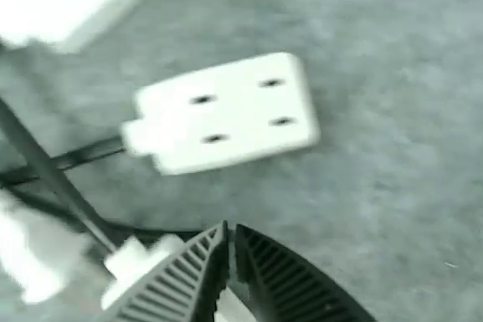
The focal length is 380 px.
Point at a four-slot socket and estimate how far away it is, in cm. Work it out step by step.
Location: (226, 112)
Edge pixels: (205, 68), (229, 166)
Apparent span = √((229 - 205)² + (166 - 68)²) = 101 px
Real span ≈ 3.1 cm
Depth = focal length × real span / apparent span = 380 × 3.1 / 101 = 11.7 cm
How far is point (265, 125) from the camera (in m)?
0.117
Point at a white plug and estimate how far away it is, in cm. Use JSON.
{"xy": [135, 258], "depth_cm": 12.5}
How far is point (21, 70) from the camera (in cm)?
12.3
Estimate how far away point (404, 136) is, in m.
0.147
